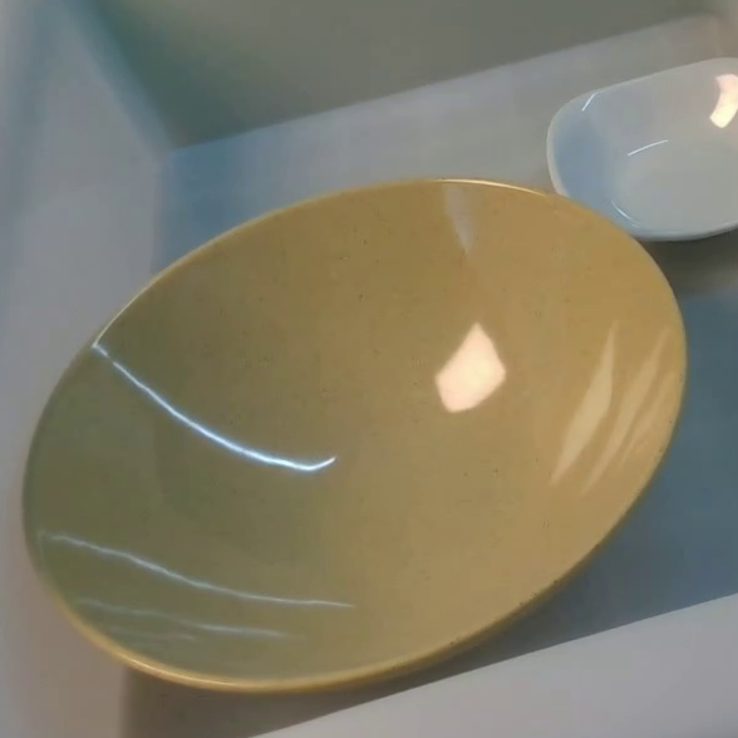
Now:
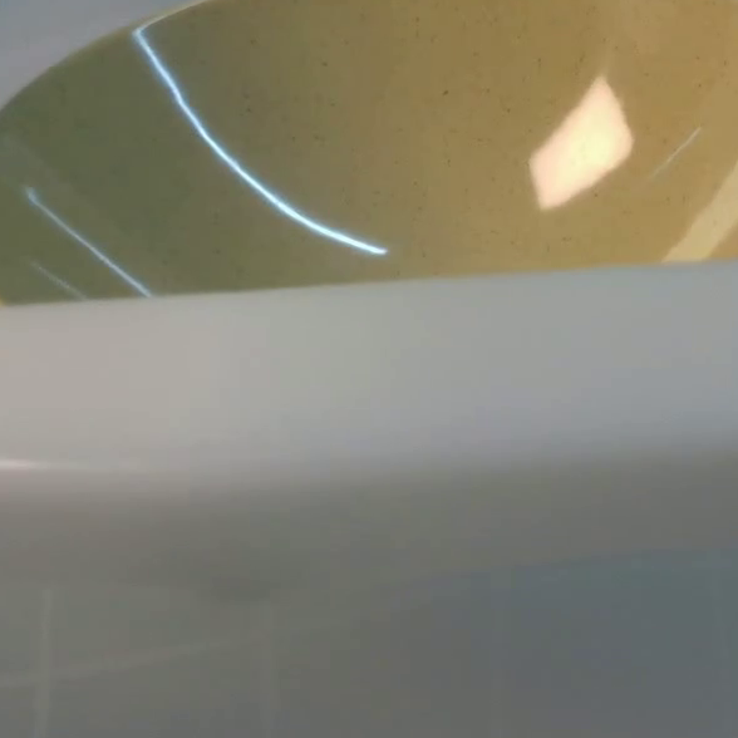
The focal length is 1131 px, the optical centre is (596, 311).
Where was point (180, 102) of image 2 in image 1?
[150, 396]
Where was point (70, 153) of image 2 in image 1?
[85, 482]
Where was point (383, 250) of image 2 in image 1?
[335, 459]
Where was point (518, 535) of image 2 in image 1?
out of view
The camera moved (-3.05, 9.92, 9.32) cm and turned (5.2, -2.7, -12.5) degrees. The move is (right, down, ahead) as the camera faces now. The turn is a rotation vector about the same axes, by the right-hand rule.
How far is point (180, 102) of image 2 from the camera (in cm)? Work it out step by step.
Same point in image 1: (150, 396)
Lens distortion: small
With the camera's turn undone = (150, 396) rotated by (-5.2, 2.7, 12.5) degrees = (189, 405)
Shift in y = 405 - 102 = 303 px
Pixels from centre = 405 - 311 = 94 px
Depth = (focal length * move down - pixels from centre * move ahead) / shift = (1131 * 9.92 - 94 * 9.32) / 303 = (11219.52 - 876.08) / 303 = 10343.44 / 303 = 34.1 cm
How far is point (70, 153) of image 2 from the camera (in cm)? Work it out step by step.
Same point in image 1: (85, 482)
Lens distortion: small
With the camera's turn undone = (85, 482) rotated by (-5.2, 2.7, 12.5) degrees = (106, 474)
Shift in y = 474 - 153 = 321 px
Pixels from centre = 474 - 311 = 163 px
Depth = (focal length * move down - pixels from centre * move ahead) / shift = (1131 * 9.92 - 163 * 9.32) / 321 = (11219.52 - 1519.16) / 321 = 9700.36 / 321 = 30.2 cm
